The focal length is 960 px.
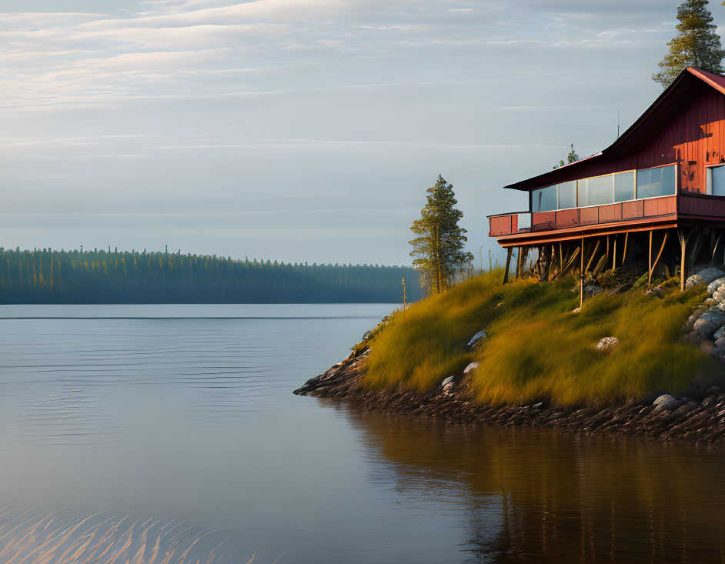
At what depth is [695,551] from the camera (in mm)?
16902

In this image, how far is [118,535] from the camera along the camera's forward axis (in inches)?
778

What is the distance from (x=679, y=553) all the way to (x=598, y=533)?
1.93 meters

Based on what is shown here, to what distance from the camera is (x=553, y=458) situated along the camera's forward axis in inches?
1076

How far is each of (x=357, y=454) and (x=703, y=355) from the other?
1242 cm

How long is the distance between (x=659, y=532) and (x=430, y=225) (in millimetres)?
55186

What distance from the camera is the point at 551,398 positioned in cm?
3485

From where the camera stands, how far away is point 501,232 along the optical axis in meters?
48.6

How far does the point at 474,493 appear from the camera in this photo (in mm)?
22821

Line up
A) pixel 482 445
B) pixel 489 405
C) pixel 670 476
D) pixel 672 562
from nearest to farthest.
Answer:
pixel 672 562 < pixel 670 476 < pixel 482 445 < pixel 489 405

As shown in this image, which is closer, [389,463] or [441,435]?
[389,463]

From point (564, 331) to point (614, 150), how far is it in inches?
527

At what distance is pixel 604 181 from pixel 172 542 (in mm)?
30348

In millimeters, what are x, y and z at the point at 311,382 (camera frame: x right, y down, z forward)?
(-2565, 5118, 49579)

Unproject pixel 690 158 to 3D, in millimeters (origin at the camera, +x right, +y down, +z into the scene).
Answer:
(15146, -5692, 42958)

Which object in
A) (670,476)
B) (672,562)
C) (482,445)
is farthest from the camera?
(482,445)

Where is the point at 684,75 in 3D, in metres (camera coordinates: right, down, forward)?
(14.66, -9.40, 42.17)

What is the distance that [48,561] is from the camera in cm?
1777

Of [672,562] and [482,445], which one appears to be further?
[482,445]

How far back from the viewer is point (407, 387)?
137ft

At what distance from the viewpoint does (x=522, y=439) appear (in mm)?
31190

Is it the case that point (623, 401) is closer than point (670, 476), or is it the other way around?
point (670, 476)

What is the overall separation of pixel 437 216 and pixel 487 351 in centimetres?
3340
